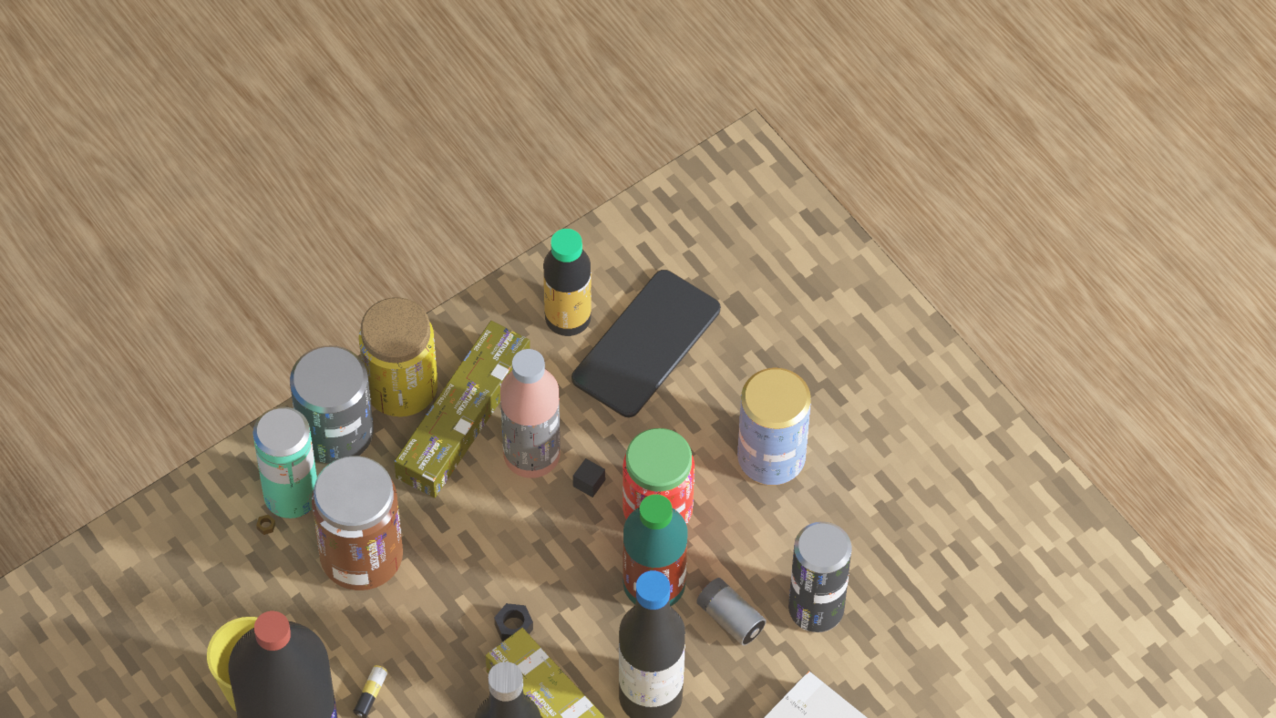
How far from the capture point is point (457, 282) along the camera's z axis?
484.2 cm

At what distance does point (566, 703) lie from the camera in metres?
3.51

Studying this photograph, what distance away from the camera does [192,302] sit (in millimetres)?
4825

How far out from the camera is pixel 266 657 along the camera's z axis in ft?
10.69

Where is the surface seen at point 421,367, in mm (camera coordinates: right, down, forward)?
(-207, 8, 3628)

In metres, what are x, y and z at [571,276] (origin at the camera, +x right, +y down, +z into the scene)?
(-0.065, -0.080, 3.654)

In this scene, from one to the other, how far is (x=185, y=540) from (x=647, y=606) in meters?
0.52

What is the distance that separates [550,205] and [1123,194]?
29.23 inches

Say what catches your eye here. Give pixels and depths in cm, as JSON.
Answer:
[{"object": "can", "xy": [819, 577], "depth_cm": 348.0}, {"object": "box", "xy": [459, 411], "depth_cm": 366.2}]

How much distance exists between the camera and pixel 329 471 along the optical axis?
3.52 m

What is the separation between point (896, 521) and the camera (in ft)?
11.96

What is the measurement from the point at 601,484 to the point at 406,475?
0.19 metres

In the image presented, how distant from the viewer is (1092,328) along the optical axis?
4.81 m

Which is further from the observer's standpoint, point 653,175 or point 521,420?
point 653,175

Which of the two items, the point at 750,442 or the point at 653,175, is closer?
the point at 750,442

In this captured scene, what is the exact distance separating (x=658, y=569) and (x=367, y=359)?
35.3cm

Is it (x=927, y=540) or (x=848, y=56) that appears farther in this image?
(x=848, y=56)

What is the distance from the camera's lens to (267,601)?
11.808ft
